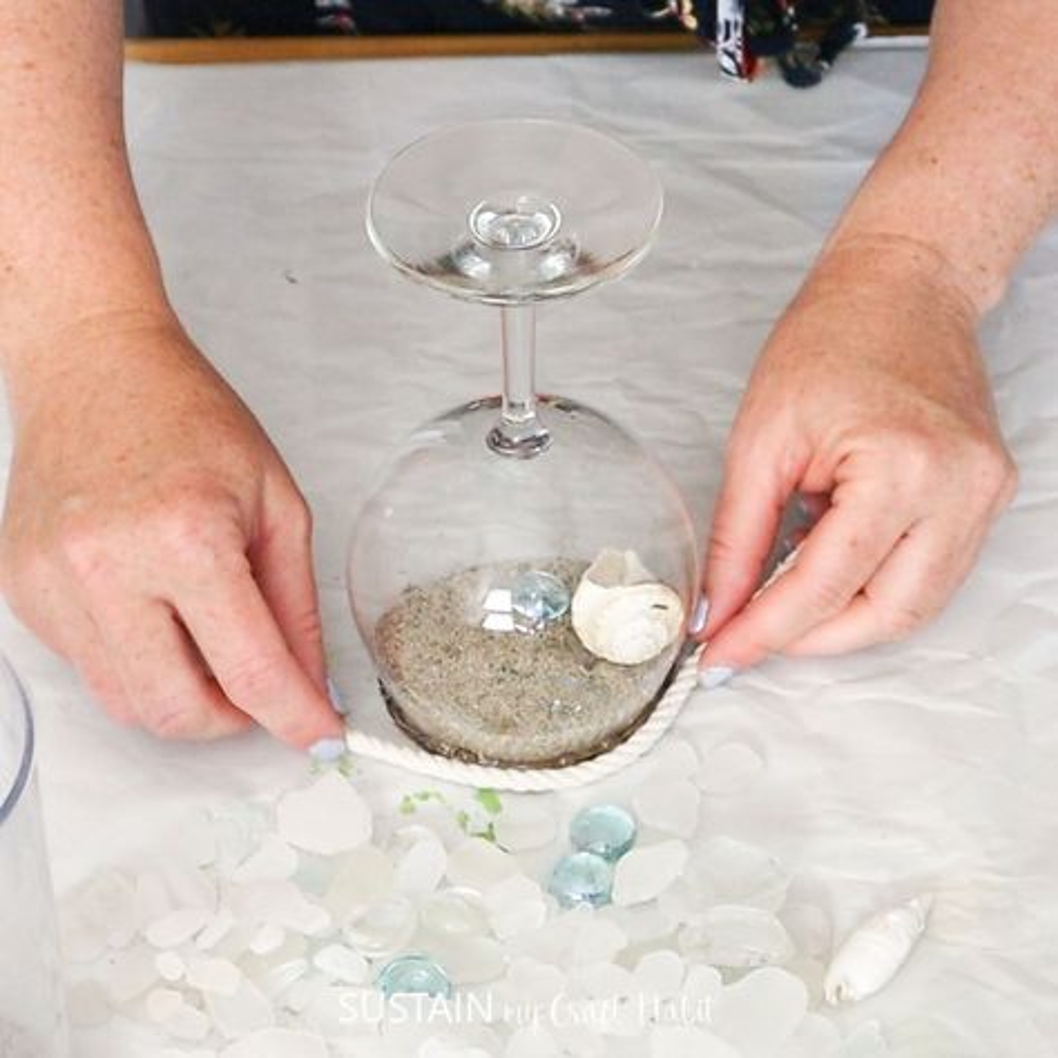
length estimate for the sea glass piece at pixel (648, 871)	2.3 centimetres
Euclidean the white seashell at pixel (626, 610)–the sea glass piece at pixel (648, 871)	6.8 centimetres
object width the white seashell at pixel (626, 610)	2.9 centimetres
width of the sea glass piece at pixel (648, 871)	1.4 centimetres
